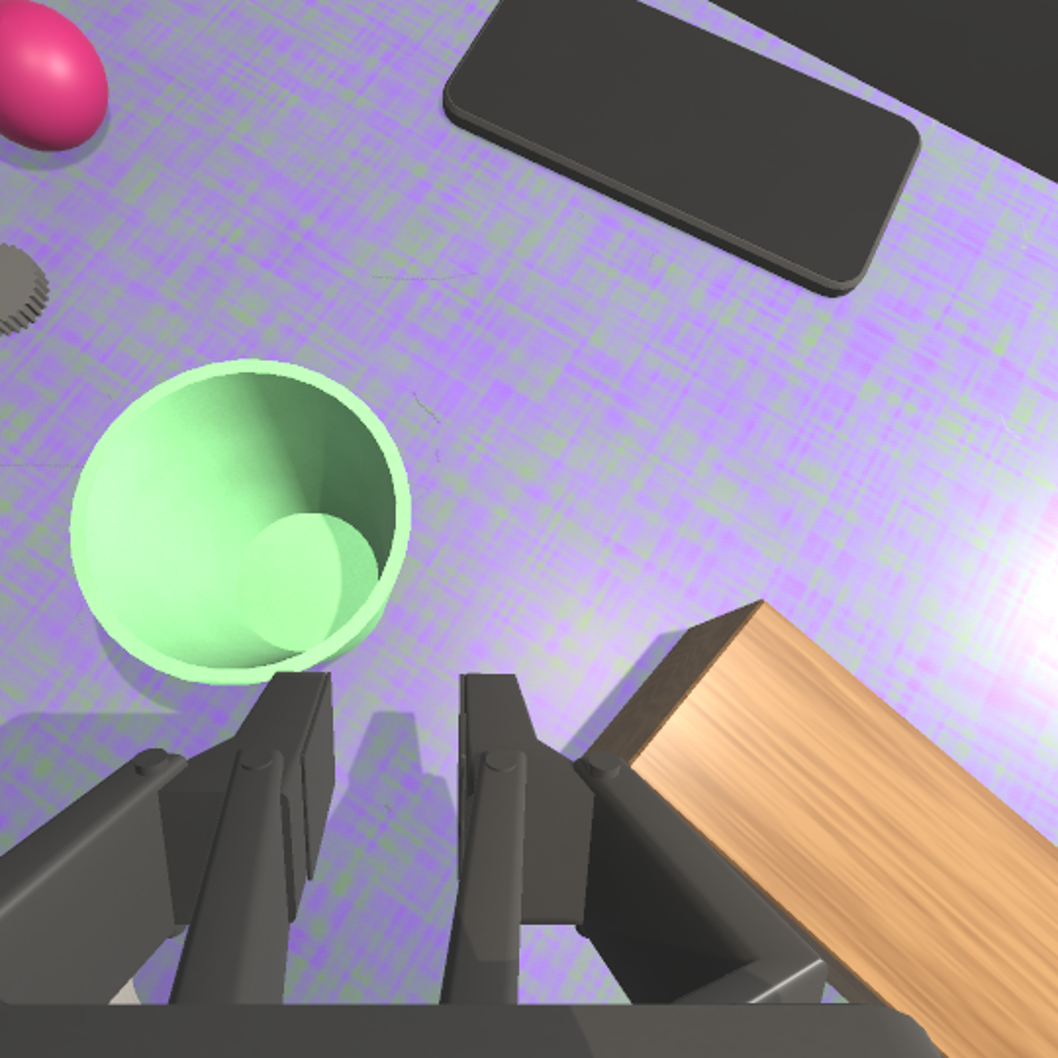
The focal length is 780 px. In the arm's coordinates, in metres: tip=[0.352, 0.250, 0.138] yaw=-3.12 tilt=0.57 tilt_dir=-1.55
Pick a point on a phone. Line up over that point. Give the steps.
Phone: at (690, 132)
Going straight down, the gripper lands at: (415, 727)
Error right in the image ≈ 0.090 m
Error up in the image ≈ 0.202 m
Image right, in the arm's axes = (cos(yaw), sin(yaw)) = (cos(-3.12), sin(-3.12)) = (-1.000, -0.022)
Image up, in the arm's axes = (-sin(yaw), cos(yaw)) = (0.022, -1.000)
Move = error right × image right + error up × image up = 0.090 × (-1.000, -0.022) + 0.202 × (0.022, -1.000) = (-0.086, -0.204) m
Target = tip + move = (0.352, 0.250) + (-0.086, -0.204) = (0.266, 0.046) m
Distance to move = √((-0.086)² + (-0.204)²) = 0.221 m
Lined up already (within 0.02 m)? 0.221 ≥ 0.02, so no
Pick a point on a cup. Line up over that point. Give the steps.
Cup: at (241, 524)
Going straight down, the gripper lands at: (415, 727)
Error right in the image ≈ -0.051 m
Error up in the image ≈ 0.056 m
Image right, in the arm's axes = (cos(yaw), sin(yaw)) = (cos(-3.12), sin(-3.12)) = (-1.000, -0.022)
Image up, in the arm's axes = (-sin(yaw), cos(yaw)) = (0.022, -1.000)
Move = error right × image right + error up × image up = -0.051 × (-1.000, -0.022) + 0.056 × (0.022, -1.000) = (0.052, -0.055) m
Target = tip + move = (0.352, 0.250) + (0.052, -0.055) = (0.404, 0.195) m
Distance to move = √(0.052² + (-0.055)²) = 0.076 m
Lined up already (within 0.02 m)? 0.076 ≥ 0.02, so no
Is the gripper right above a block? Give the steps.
Block: at (892, 853)
Going straight down, the gripper lands at: (415, 727)
Error right in the image ≈ 0.105 m
Error up in the image ≈ -0.025 m
Image right, in the arm's axes = (cos(yaw), sin(yaw)) = (cos(-3.12), sin(-3.12)) = (-1.000, -0.022)
Image up, in the arm's axes = (-sin(yaw), cos(yaw)) = (0.022, -1.000)
Move = error right × image right + error up × image up = 0.105 × (-1.000, -0.022) + (-0.025) × (0.022, -1.000) = (-0.106, 0.023) m
Target = tip + move = (0.352, 0.250) + (-0.106, 0.023) = (0.246, 0.273) m
Distance to move = √((-0.106)² + 0.023²) = 0.108 m
Lined up (within 0.02 m)? 0.108 ≥ 0.02, so no
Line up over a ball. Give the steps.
Ball: at (32, 75)
Going straight down, the gripper lands at: (415, 727)
Error right in the image ≈ -0.120 m
Error up in the image ≈ 0.190 m
Image right, in the arm's axes = (cos(yaw), sin(yaw)) = (cos(-3.12), sin(-3.12)) = (-1.000, -0.022)
Image up, in the arm's axes = (-sin(yaw), cos(yaw)) = (0.022, -1.000)
Move = error right × image right + error up × image up = -0.120 × (-1.000, -0.022) + 0.190 × (0.022, -1.000) = (0.124, -0.187) m
Target = tip + move = (0.352, 0.250) + (0.124, -0.187) = (0.476, 0.063) m
Distance to move = √(0.124² + (-0.187)²) = 0.224 m
Lined up already (within 0.02 m)? 0.224 ≥ 0.02, so no
